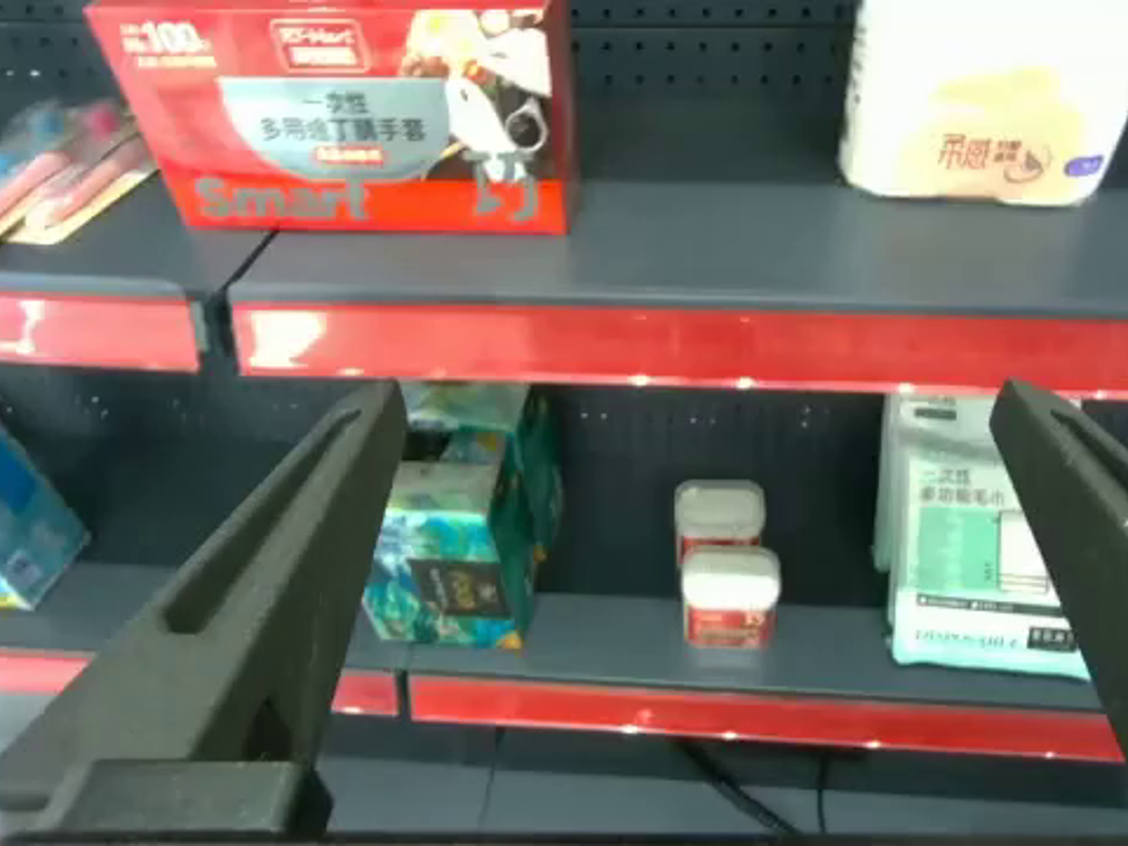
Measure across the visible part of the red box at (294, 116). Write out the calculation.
Physical size ≈ 25.9 cm
Edge pixels: (137, 116), (572, 116)
Size in pixels = 572 - 137 = 435 px
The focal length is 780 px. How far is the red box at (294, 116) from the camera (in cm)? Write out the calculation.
Depth = focal length * physical size / size in pixels = 780 * 25.9 / 435 = 46.4 cm
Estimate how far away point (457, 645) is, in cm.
77.0
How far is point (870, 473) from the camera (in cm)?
86.9
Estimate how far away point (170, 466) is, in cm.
94.3
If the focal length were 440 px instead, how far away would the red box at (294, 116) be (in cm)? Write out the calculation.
Depth = focal length * physical size / size in pixels = 440 * 25.9 / 435 = 26.2 cm
